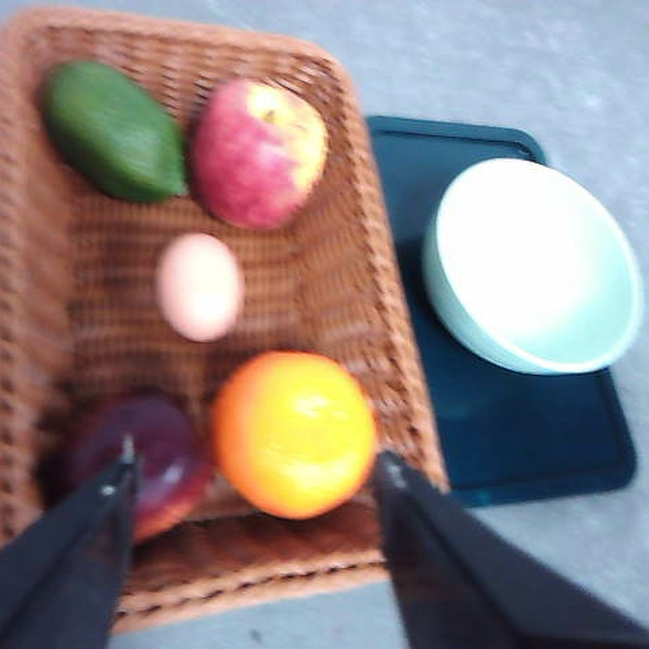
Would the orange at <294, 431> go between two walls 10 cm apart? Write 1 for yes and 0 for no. 1
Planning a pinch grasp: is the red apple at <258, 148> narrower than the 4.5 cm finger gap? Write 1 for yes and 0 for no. 0
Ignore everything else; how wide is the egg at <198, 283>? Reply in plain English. Side to side, the width of the egg at <198, 283> is about 4.4 cm.
